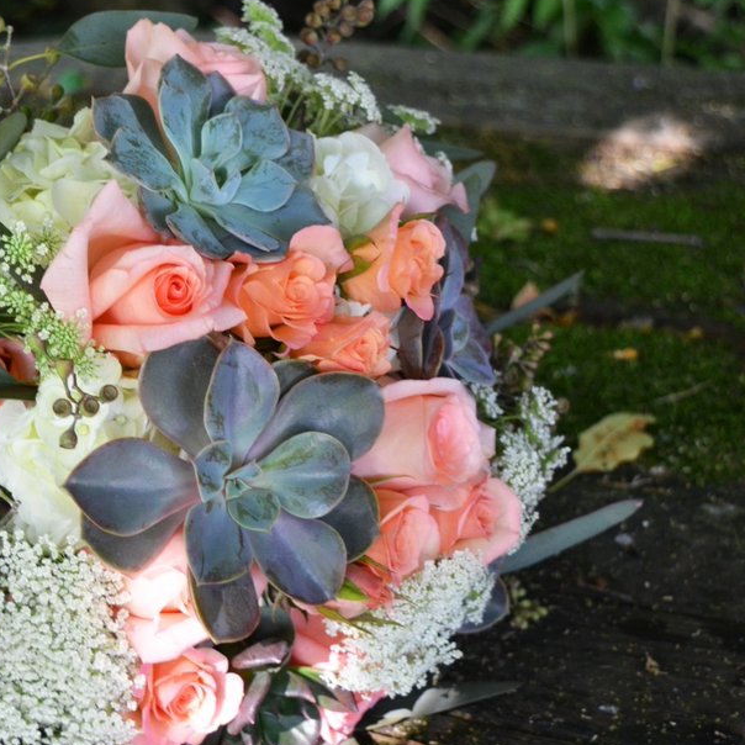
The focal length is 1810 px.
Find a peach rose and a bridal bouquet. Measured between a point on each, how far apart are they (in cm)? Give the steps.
Peach rose: at (137, 283), depth ≈ 54.1 cm
Bridal bouquet: at (151, 411), depth ≈ 53.9 cm
Offset in the image plane ≈ 3.9 cm
Depth offset = 54.1 - 53.9 = 0.2 cm
Distance = sqrt(offset in the image plane^2 + depth offset^2) = sqrt(3.9^2 + 0.2^2) = 3.9 cm
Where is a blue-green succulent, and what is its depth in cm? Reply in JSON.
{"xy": [239, 477], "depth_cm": 54.2}
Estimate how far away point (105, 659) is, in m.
0.55
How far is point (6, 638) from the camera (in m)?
0.55
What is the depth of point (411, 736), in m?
0.63
